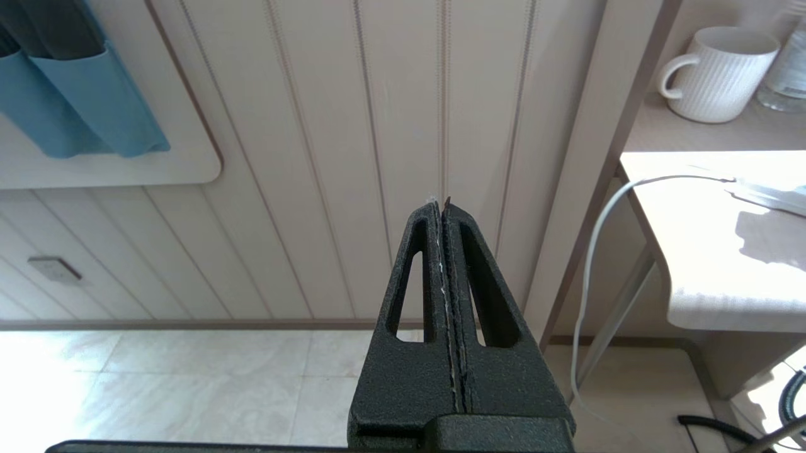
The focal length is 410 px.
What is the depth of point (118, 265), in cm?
96.4
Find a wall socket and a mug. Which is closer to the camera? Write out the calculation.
Wall socket: pixel (48, 265), depth ≈ 97.2 cm
Mug: pixel (723, 67), depth ≈ 48.5 cm
Depths: 48.5 < 97.2
Answer: mug
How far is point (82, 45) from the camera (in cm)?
54.8
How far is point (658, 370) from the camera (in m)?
1.007
